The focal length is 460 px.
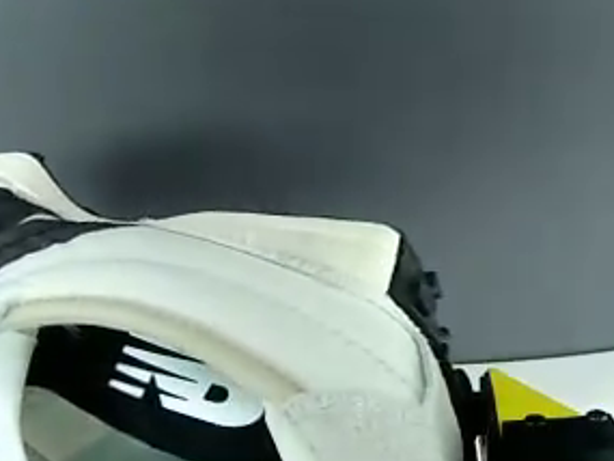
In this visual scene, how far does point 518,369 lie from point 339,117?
28.5 cm

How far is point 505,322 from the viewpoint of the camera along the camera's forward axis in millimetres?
398

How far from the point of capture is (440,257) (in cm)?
39.5

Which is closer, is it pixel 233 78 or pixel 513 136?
pixel 513 136

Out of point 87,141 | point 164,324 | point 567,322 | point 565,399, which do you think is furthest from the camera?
point 87,141

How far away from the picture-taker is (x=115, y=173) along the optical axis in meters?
0.430

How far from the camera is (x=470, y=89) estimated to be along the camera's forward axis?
1.182 ft

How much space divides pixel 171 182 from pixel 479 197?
0.286 meters

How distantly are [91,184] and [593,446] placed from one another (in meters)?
0.472

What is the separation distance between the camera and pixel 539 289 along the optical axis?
0.386m

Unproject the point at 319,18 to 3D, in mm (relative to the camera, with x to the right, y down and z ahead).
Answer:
(2, -183, 370)

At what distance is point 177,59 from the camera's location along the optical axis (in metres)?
0.398

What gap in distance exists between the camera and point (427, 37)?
357 mm

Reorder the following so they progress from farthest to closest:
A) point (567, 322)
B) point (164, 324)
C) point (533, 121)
point (567, 322), point (533, 121), point (164, 324)

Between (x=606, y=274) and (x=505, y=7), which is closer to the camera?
(x=505, y=7)

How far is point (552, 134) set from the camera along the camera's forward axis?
0.355 m

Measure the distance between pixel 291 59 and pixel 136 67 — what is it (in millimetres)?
159

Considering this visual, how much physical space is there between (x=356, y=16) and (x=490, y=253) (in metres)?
0.245

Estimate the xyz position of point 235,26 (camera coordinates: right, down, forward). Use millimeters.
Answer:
(-74, -178, 383)

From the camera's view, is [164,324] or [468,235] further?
[468,235]

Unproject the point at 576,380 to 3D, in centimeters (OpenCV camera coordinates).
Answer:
(23.4, 14.3, 34.5)

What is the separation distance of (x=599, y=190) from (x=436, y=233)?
16.3 cm

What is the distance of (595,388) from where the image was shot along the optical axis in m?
0.323
